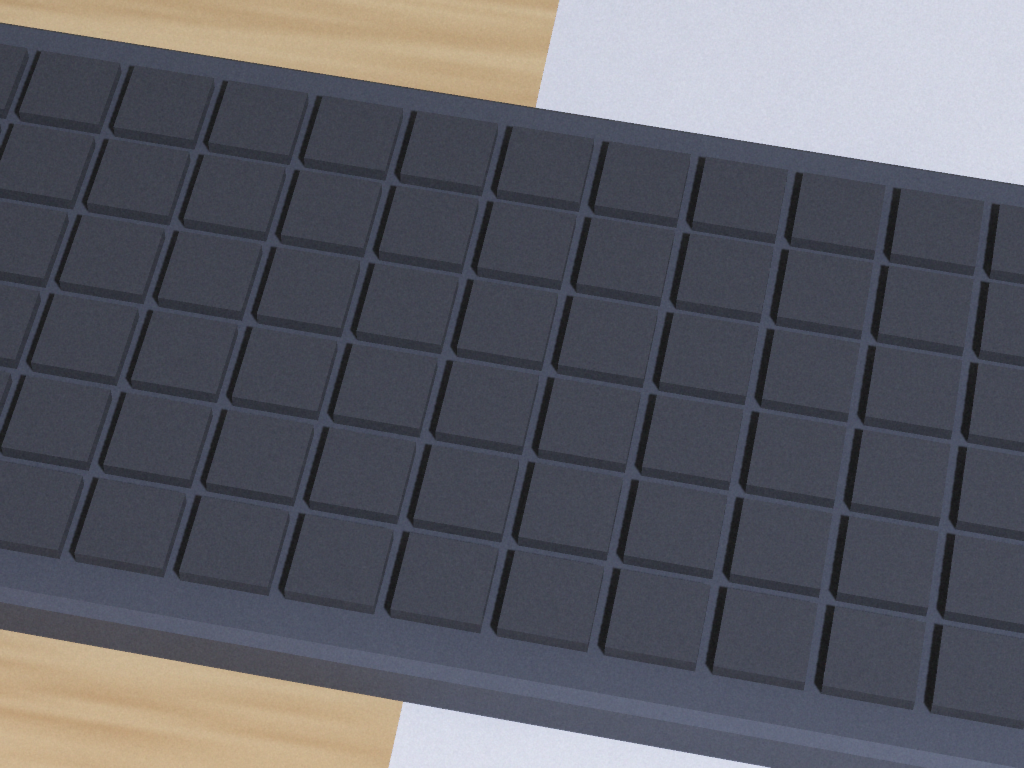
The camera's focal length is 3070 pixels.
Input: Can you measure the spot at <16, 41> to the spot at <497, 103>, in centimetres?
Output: Roughly 9.7 centimetres in a straight line.
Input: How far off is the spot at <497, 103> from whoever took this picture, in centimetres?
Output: The spot at <497, 103> sits about 60.4 centimetres away.
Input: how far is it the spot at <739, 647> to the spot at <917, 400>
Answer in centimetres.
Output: I get 6.3 centimetres.
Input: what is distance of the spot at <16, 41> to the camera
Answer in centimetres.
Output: 61.2 centimetres or so.
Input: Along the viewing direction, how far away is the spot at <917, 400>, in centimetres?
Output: Roughly 56.1 centimetres.
